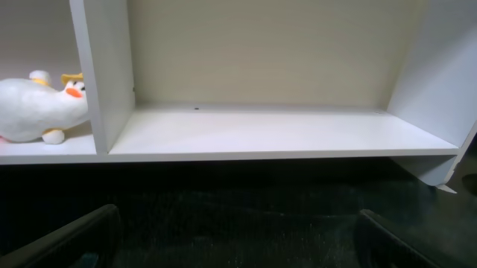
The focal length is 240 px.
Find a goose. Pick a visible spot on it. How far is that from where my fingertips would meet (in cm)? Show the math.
Where the fingertips would meet: pixel (238, 211), depth ≈ 9.9 cm
Goose: pixel (37, 108), depth ≈ 27.9 cm
Ahead = object depth − fingertip depth = 27.9 − 9.9 = 18.0 cm
Right of the fingertips ≈ -23.0 cm
Down from the fingertips ≈ -6.3 cm
Distance = √(ahead² + right² + down²) = √(18.0² + (-23.0)² + (-6.3)²) = 29.9 cm
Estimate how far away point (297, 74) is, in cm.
48.4
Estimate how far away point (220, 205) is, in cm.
36.5
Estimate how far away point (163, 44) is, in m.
0.421
